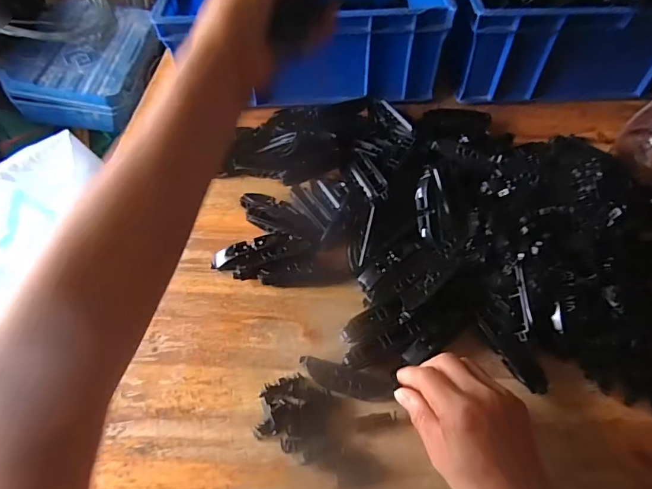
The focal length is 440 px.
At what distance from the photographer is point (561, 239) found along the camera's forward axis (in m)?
0.395

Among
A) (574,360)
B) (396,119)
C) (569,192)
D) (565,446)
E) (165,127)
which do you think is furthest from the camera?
(396,119)

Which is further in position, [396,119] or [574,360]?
[396,119]

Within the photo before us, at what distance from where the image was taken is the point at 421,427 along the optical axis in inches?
12.44

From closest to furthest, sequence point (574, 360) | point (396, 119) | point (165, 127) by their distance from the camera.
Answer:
point (165, 127) < point (574, 360) < point (396, 119)

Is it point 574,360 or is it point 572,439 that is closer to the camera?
point 572,439

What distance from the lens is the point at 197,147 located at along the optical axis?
10.30 inches

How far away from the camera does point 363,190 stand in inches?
18.16

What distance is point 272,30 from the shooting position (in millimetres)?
289

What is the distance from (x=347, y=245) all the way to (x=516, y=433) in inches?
8.21

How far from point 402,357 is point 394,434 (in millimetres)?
59

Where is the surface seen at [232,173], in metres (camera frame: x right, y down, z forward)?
(-0.109, -0.083, 0.508)

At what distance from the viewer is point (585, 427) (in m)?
0.329

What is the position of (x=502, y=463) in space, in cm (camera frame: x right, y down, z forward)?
(10.7, 13.2, 27.1)

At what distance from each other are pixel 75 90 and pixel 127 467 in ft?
3.497

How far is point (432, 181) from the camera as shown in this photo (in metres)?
0.448

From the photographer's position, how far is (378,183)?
1.476ft

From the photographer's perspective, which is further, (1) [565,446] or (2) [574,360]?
(2) [574,360]

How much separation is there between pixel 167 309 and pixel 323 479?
0.202m

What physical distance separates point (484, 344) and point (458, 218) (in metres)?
0.133

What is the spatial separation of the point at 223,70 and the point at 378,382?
259 mm

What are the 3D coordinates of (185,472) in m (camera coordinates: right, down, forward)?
(-0.105, 0.168, 0.333)

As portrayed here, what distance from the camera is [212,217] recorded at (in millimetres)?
474
